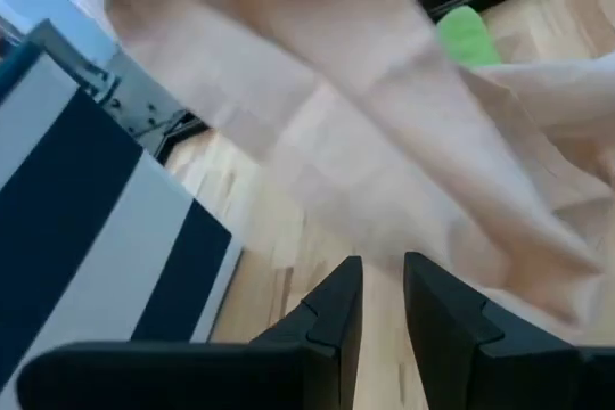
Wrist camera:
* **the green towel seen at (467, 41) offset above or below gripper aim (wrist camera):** 3.6 inches up
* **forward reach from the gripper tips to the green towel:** 13.8 inches
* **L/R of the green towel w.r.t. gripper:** Right
